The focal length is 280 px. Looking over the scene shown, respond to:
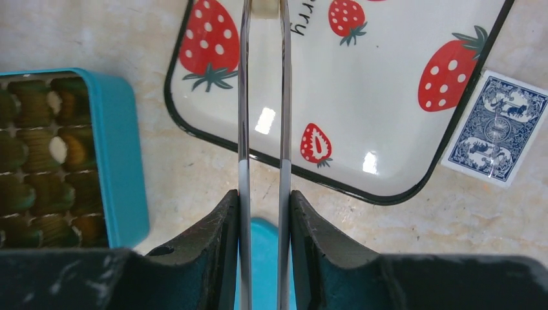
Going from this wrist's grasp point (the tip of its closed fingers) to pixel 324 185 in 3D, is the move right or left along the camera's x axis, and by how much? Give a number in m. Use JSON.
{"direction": "right", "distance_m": 0.052}

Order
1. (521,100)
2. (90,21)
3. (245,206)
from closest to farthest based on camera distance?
(245,206), (521,100), (90,21)

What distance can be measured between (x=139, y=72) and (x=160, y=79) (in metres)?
0.02

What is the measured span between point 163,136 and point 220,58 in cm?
10.0

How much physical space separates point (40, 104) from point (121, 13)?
0.12 metres

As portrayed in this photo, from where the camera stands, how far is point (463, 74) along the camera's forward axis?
24.6cm

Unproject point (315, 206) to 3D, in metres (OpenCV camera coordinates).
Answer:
(0.042, 0.052, 0.288)

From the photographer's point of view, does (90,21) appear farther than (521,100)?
Yes

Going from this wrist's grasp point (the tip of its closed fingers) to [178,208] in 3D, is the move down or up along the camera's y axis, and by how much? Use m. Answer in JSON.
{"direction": "down", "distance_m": 0.036}

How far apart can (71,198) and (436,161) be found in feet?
1.14

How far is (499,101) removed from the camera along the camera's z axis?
240mm

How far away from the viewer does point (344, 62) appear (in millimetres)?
263

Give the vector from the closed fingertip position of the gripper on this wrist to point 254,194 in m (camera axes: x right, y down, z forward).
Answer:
(-0.016, 0.019, 0.144)

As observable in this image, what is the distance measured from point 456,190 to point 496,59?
12.6 centimetres

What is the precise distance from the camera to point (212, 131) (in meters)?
0.28

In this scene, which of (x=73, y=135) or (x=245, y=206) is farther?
(x=73, y=135)

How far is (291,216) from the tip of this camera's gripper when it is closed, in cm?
3.5

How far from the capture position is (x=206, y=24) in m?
0.27

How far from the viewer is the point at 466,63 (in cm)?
24.6

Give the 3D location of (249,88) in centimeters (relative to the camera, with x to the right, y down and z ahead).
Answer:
(-2.5, -6.7, 27.5)

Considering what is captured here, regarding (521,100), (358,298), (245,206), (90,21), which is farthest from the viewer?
(90,21)

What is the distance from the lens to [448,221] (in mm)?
277

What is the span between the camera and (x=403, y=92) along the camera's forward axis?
0.857 feet

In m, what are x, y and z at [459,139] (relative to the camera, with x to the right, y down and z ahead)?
(0.166, -0.015, 0.248)

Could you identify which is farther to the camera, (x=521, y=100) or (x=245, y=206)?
(x=521, y=100)

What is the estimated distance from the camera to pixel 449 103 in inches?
9.90

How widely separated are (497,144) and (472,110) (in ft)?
0.13
